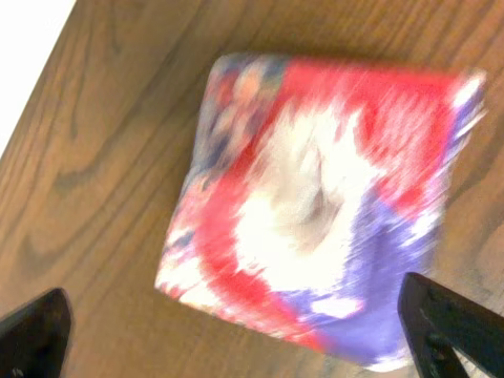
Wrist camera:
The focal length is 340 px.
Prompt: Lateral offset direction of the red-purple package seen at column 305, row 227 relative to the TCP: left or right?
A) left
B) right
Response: B

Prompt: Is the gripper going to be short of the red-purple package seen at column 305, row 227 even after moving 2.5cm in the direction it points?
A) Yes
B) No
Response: A

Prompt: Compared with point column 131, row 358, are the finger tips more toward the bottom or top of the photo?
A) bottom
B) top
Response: B

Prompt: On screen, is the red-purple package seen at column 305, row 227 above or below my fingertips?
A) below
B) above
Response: B

